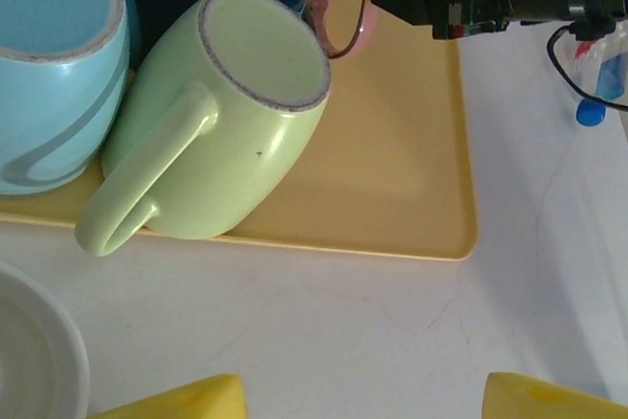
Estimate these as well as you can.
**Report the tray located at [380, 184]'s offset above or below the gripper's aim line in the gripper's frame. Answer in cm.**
down by 5.6

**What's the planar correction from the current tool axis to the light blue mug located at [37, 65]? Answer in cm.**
left by 9.5, up by 5.4

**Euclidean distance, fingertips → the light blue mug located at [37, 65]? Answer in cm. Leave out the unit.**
13.1

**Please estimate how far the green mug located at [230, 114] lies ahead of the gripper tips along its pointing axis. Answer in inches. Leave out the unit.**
3.9

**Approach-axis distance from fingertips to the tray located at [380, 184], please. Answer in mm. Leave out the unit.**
259

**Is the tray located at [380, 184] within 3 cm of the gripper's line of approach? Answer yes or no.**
no

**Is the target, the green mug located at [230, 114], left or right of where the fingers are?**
left

